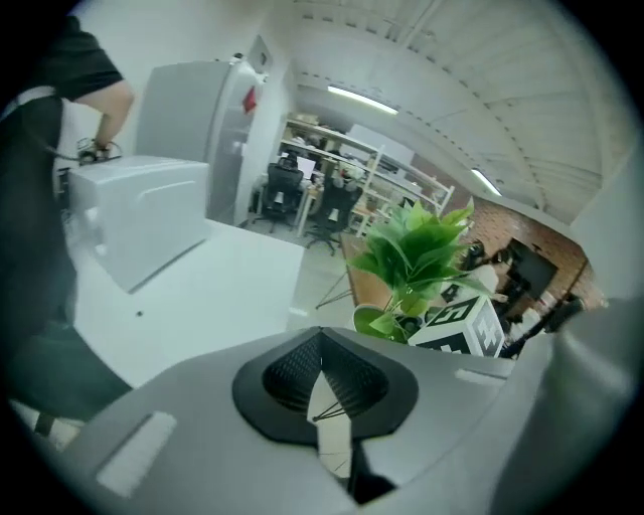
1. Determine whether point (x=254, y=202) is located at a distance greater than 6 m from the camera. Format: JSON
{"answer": false}
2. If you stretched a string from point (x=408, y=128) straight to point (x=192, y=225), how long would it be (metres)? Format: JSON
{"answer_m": 4.37}
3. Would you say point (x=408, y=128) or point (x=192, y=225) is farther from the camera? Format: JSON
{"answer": "point (x=408, y=128)"}
